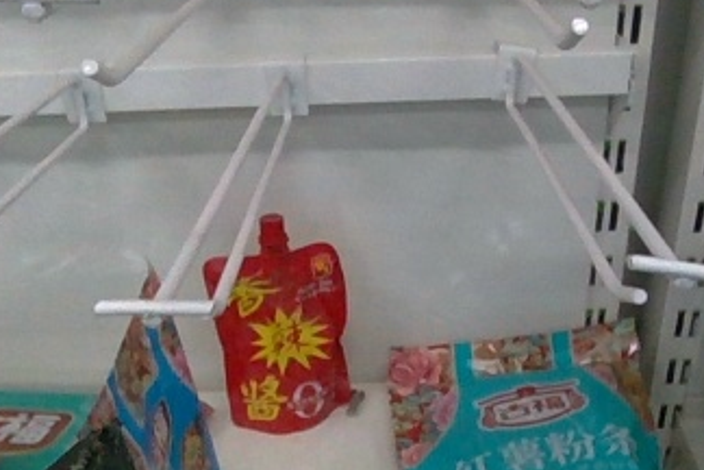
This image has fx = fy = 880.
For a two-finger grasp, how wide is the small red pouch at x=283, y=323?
It measures about 9.4 cm.

